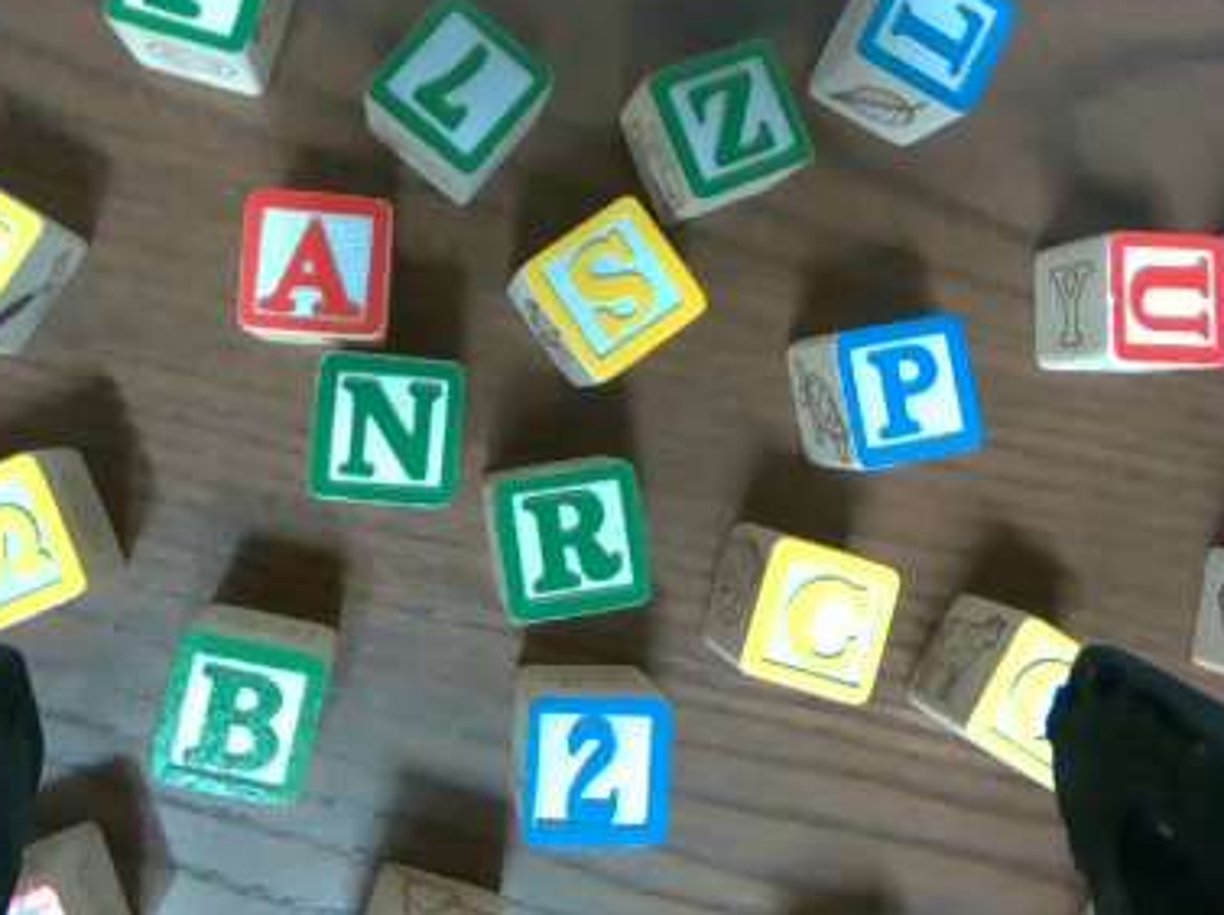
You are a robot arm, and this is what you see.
Input: If this photo were rotated 180 degrees, would the red-lettered cube at x=316, y=238 end up right of centre?
Output: yes
Input: If a scanner bar swept this photo starting at its right side, which would it pass over later, the yellow cube at x=605, y=290 or the red-lettered cube at x=316, y=238?
Output: the red-lettered cube
Input: Ranking the objects by how close they appear to the image's bottom edge, closest first, does the red-lettered cube at x=316, y=238 rank above the green cube at x=459, y=89?
Output: yes
